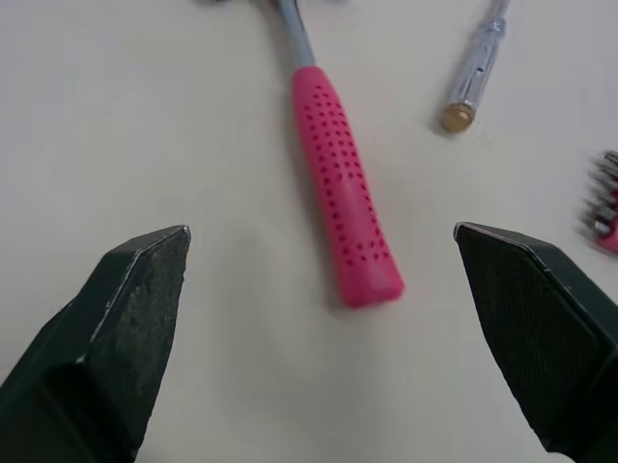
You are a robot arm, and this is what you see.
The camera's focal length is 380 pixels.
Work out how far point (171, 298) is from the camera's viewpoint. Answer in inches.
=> 3.3
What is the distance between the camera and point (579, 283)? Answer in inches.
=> 2.4
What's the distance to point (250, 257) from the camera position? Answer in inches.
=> 5.8
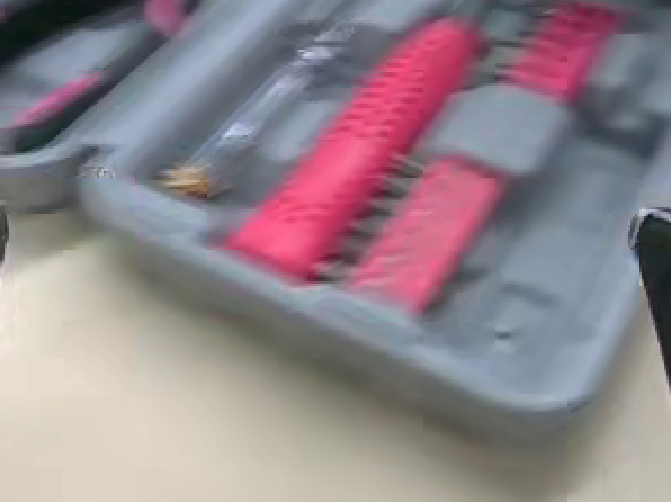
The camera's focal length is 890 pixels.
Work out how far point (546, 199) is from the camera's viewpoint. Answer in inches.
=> 8.7
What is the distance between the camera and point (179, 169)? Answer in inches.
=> 8.7
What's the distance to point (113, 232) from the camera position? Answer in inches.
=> 8.2
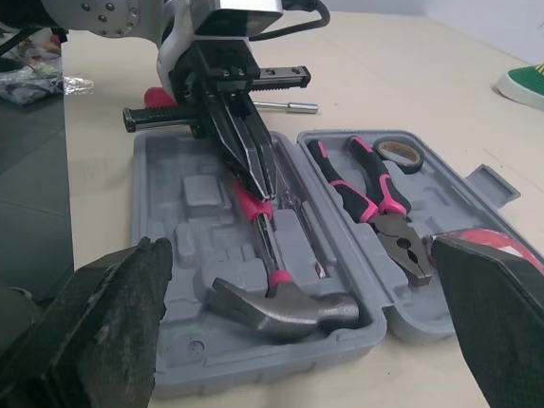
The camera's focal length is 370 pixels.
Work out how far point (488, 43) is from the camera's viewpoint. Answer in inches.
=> 29.5
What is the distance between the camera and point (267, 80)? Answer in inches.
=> 9.5
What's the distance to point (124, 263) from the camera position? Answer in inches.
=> 3.0
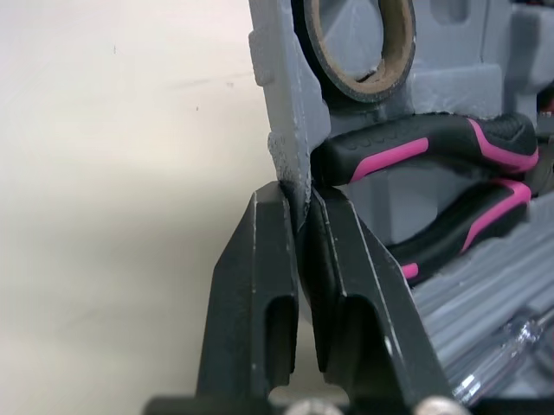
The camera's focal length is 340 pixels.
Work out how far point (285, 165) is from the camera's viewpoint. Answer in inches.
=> 3.3
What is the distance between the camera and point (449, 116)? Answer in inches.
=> 4.3
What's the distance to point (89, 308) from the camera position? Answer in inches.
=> 5.1
